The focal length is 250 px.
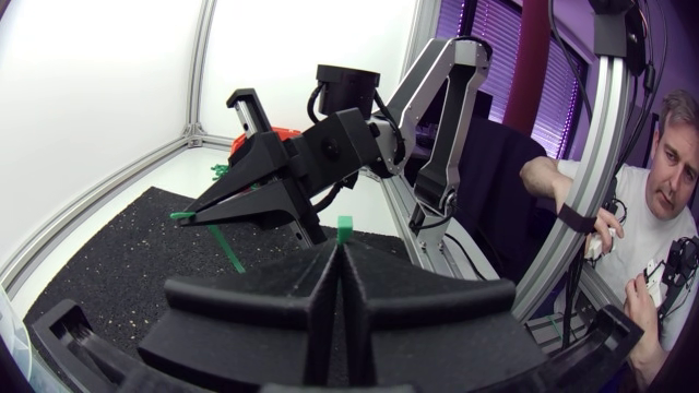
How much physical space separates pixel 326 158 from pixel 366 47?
669mm

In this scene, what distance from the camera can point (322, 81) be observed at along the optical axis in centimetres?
24.2

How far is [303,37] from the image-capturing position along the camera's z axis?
695 mm

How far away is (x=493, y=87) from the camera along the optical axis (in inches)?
85.65

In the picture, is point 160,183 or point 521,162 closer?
point 160,183

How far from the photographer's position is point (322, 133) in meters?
0.182

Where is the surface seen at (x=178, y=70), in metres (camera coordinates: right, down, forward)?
(-0.520, -0.347, 0.622)

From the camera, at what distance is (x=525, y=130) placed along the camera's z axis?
182.3 centimetres

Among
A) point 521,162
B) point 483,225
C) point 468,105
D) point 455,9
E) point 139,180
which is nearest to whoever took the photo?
point 468,105

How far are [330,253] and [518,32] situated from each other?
10.364 ft

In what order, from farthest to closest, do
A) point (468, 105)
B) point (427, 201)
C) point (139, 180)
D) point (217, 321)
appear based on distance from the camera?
point (139, 180) → point (427, 201) → point (468, 105) → point (217, 321)

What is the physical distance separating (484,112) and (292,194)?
1922 mm

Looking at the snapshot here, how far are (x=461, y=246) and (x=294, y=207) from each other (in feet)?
1.463

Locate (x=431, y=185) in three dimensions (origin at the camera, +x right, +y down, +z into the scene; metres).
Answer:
(0.168, 0.013, 0.427)

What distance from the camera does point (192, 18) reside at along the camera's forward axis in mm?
581

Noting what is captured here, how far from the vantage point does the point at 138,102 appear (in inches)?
18.75

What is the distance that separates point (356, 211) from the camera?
592mm

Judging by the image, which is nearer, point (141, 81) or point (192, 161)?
point (141, 81)

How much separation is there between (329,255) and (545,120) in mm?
3570

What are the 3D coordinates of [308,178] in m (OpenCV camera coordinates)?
(-0.024, 0.001, 0.192)

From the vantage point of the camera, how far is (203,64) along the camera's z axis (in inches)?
27.84

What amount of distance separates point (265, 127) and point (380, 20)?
27.26 inches

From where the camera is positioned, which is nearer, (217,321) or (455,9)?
(217,321)
